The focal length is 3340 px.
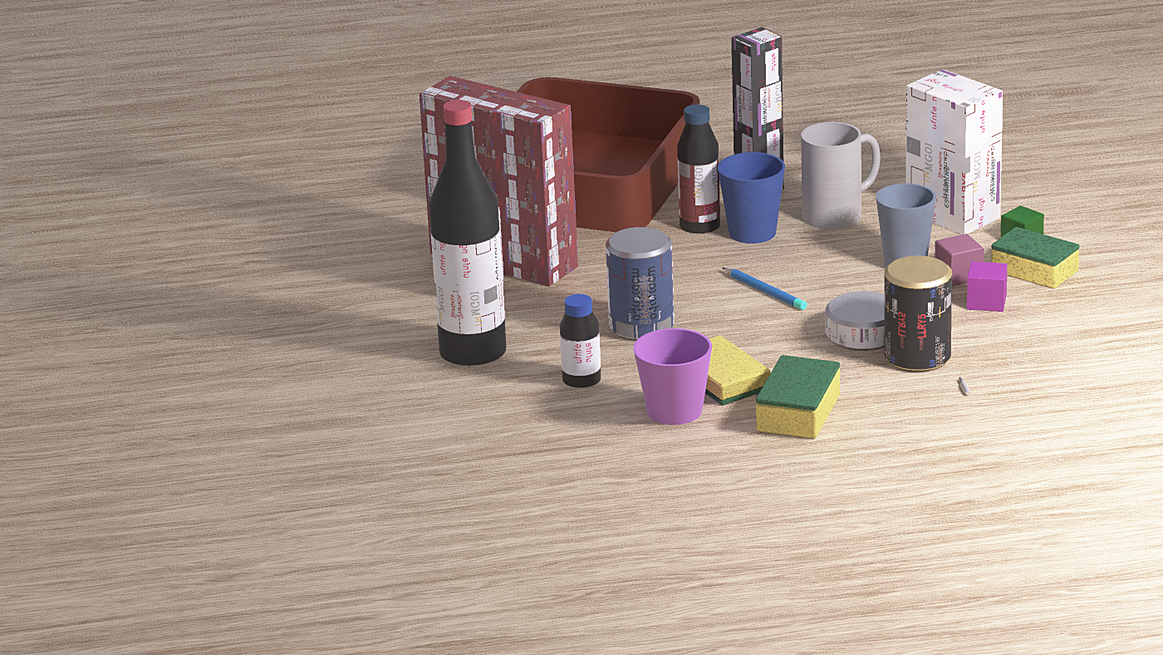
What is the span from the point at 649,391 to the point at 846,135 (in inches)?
22.61

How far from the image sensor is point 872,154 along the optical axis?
402.5 centimetres

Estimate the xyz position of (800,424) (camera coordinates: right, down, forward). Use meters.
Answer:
(0.233, 0.103, 3.549)

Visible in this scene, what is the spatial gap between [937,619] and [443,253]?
757 millimetres

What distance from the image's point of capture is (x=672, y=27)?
456.3 centimetres

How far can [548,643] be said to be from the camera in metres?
3.226

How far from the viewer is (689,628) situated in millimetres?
3239

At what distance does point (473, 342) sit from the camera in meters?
3.716

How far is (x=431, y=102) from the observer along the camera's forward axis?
12.720ft

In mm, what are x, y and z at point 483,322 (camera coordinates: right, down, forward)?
(-109, -5, 3708)

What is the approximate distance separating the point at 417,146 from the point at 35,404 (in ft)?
2.476

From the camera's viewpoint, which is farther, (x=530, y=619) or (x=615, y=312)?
(x=615, y=312)

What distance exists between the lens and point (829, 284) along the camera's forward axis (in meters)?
3.868

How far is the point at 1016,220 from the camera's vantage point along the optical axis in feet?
12.847

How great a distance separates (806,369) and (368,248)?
650 mm

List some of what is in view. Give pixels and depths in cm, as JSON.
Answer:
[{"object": "sponge", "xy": [733, 373], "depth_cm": 363.6}, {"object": "cup", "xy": [905, 219], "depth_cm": 384.1}]

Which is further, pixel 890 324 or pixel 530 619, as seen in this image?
pixel 890 324

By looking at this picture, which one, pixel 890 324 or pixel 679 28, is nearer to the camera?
pixel 890 324
